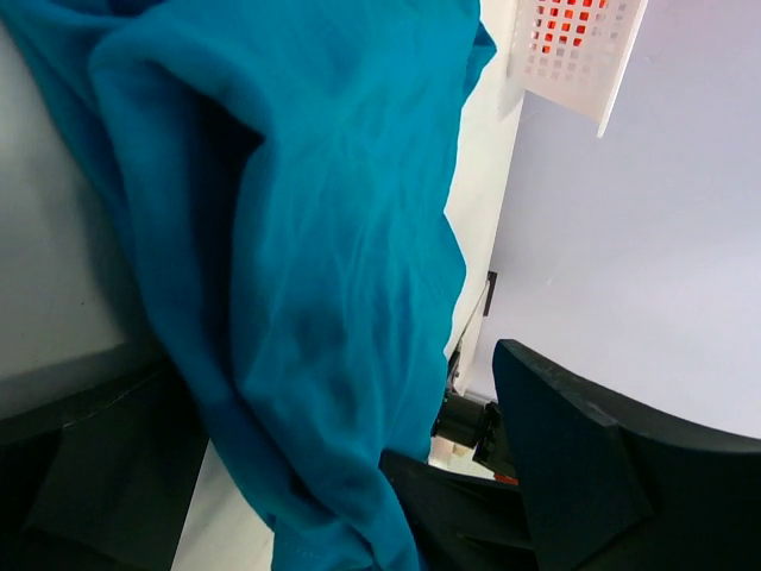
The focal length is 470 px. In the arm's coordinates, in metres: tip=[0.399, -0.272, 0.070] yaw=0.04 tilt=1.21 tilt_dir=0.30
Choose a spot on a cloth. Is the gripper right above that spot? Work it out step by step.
Cloth: at (265, 143)
Going straight down, the gripper lands at: (358, 345)
Offset right in the image: about -0.024 m
Offset up in the image: about 0.072 m
Image right, in the arm's axes = (cos(yaw), sin(yaw)) = (cos(0.04), sin(0.04)) = (0.999, 0.040)
Image up, in the arm's axes = (-sin(yaw), cos(yaw)) = (-0.040, 0.999)
Move = offset right * image right + offset up * image up = -0.024 * (0.999, 0.040) + 0.072 * (-0.040, 0.999) = (-0.027, 0.071) m
Target = tip + move = (0.399, -0.272) + (-0.027, 0.071) = (0.372, -0.201) m
Distance to move = sqrt((-0.027)^2 + 0.071^2) = 0.076 m
Lined up (within 0.02 m)? 0.076 >= 0.02, so no
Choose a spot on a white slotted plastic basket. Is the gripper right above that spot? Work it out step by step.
White slotted plastic basket: at (572, 44)
Going straight down, the gripper lands at: (358, 345)
Offset right in the image: about 0.404 m
Offset up in the image: about 0.033 m
Image right, in the arm's axes = (cos(yaw), sin(yaw)) = (cos(0.04), sin(0.04)) = (0.999, 0.040)
Image up, in the arm's axes = (-sin(yaw), cos(yaw)) = (-0.040, 0.999)
Move = offset right * image right + offset up * image up = 0.404 * (0.999, 0.040) + 0.033 * (-0.040, 0.999) = (0.402, 0.049) m
Target = tip + move = (0.399, -0.272) + (0.402, 0.049) = (0.801, -0.223) m
Distance to move = sqrt(0.402^2 + 0.049^2) = 0.405 m
Lined up (within 0.02 m)? 0.405 >= 0.02, so no
